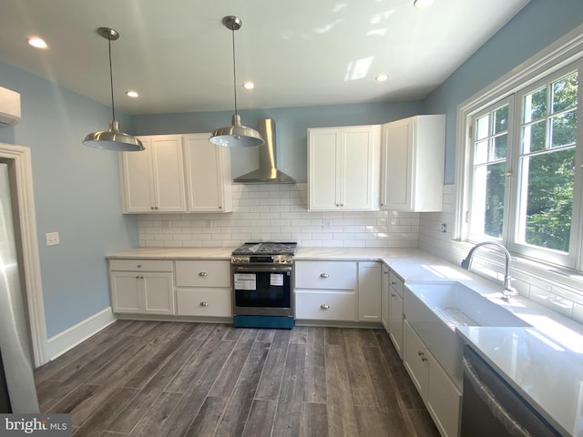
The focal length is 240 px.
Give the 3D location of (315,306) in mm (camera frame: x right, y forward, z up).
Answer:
(281, 2746, -1022)

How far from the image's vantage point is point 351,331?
8.89 feet

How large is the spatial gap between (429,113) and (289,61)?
6.02ft

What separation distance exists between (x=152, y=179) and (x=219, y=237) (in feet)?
3.75

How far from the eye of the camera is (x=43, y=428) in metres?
1.41

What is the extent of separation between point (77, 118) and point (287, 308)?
10.2ft

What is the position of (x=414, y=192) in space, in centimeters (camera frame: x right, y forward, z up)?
(132, 253, 28)

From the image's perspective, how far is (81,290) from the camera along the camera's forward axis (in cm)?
260

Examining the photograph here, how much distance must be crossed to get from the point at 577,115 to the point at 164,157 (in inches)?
143

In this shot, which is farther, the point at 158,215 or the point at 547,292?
the point at 158,215

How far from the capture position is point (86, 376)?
2.07m

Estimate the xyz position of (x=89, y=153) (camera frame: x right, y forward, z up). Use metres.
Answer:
(-2.30, 2.69, 0.74)

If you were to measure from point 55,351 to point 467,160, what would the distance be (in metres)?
4.38

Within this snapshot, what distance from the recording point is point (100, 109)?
9.33 ft

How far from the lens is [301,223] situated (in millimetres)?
3250

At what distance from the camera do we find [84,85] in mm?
2410

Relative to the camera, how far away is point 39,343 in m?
2.19

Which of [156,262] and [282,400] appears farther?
[156,262]

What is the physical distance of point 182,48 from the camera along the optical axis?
6.08 feet

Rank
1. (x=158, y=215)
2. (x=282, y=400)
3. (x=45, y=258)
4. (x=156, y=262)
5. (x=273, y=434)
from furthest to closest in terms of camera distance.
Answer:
(x=158, y=215) > (x=156, y=262) > (x=45, y=258) > (x=282, y=400) > (x=273, y=434)

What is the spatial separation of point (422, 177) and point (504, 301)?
145 centimetres

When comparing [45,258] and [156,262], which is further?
[156,262]

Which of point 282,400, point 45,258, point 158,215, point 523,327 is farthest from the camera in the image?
point 158,215
